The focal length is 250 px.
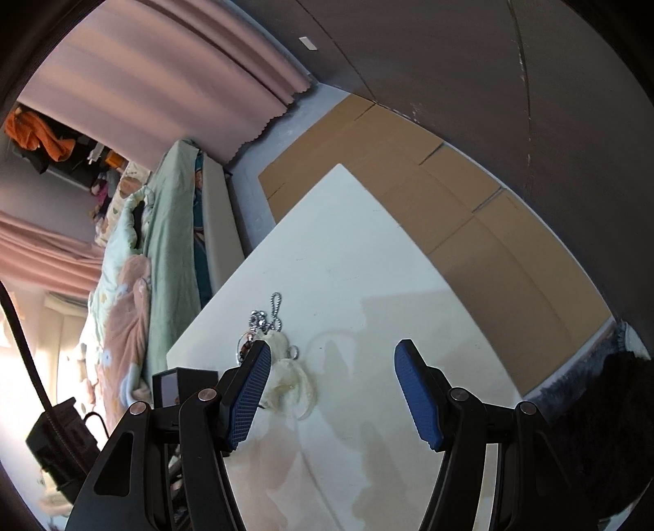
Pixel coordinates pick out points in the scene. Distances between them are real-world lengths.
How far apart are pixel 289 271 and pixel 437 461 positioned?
21.5 cm

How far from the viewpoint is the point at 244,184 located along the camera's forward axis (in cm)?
128.6

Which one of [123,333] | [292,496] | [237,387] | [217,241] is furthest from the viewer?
[217,241]

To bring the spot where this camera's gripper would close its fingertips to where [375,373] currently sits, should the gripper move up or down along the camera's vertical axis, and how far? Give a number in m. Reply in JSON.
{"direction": "down", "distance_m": 0.031}

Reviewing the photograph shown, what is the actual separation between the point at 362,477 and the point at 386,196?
2.406 ft

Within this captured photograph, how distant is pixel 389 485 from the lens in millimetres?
138

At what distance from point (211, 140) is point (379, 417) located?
5.237ft

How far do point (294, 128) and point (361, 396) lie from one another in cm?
138.6

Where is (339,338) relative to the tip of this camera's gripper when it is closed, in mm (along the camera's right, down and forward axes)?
(6, 10, 70)

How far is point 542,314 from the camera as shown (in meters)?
0.416

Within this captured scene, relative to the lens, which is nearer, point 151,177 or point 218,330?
point 218,330

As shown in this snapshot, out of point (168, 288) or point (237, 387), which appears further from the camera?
point (168, 288)

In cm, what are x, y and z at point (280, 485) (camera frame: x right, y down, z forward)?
(-5.0, 20.4, 18.6)

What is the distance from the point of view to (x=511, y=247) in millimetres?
493

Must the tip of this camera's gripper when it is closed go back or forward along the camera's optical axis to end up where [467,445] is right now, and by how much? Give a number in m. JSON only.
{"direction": "back", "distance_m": 0.079}

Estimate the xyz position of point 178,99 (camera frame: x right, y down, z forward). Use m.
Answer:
(-0.821, -0.978, 0.899)

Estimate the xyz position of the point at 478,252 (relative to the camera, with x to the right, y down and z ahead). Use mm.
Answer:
(363, -72, 542)

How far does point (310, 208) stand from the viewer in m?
0.257

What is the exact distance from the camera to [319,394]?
0.196 meters

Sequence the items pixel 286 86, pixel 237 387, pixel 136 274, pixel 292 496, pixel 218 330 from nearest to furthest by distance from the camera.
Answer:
pixel 237 387 < pixel 292 496 < pixel 218 330 < pixel 136 274 < pixel 286 86

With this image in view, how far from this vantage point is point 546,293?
1.380ft

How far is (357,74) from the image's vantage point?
28.84 inches

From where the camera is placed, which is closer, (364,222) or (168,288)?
(364,222)

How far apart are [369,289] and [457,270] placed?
18.25 inches

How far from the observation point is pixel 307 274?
237 millimetres

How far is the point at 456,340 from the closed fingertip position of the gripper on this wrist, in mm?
82

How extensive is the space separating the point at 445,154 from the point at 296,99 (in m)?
1.184
